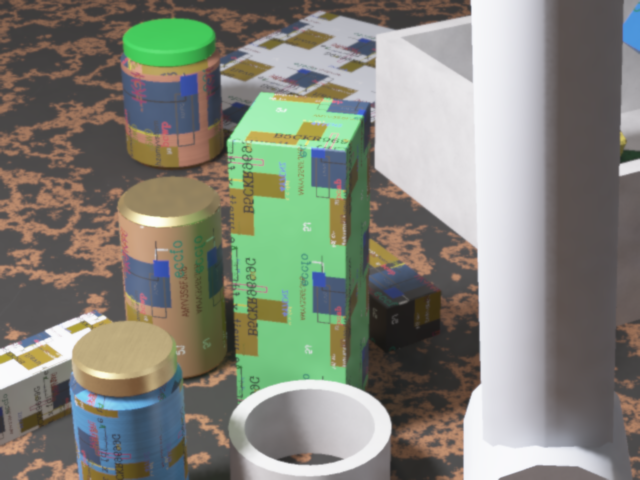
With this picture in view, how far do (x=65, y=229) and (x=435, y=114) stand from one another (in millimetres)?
303

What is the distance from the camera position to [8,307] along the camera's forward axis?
3.590ft

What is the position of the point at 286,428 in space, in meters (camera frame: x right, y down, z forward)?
(-0.020, 0.115, 0.927)

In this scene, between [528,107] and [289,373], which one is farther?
[289,373]

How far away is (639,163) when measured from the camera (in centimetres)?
102.0

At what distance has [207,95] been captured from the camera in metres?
1.265

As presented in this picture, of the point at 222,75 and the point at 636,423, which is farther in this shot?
the point at 222,75

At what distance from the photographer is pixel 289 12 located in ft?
5.316

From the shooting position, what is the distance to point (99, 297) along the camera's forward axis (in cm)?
110.6

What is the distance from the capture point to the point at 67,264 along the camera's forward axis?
1148 millimetres

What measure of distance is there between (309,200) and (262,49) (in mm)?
683

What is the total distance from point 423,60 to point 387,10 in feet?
1.487

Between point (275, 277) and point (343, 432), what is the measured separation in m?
0.107

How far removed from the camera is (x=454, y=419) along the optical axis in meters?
0.970

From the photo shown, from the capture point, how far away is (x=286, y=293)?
2.956ft

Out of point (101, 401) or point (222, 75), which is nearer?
point (101, 401)

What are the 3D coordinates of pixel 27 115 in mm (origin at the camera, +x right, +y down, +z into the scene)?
(-267, -114, 1390)
